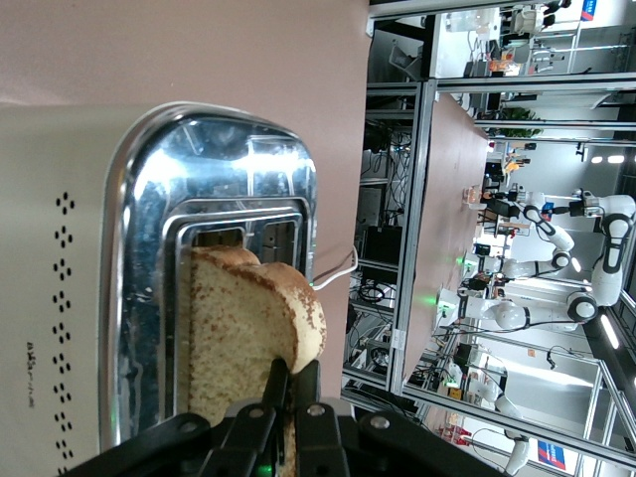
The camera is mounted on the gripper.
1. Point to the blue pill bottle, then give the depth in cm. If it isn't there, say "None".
None
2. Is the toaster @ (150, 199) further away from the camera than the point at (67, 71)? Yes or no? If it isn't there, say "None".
no
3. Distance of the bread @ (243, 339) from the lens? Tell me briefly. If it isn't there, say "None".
I'd estimate 16.4 centimetres.
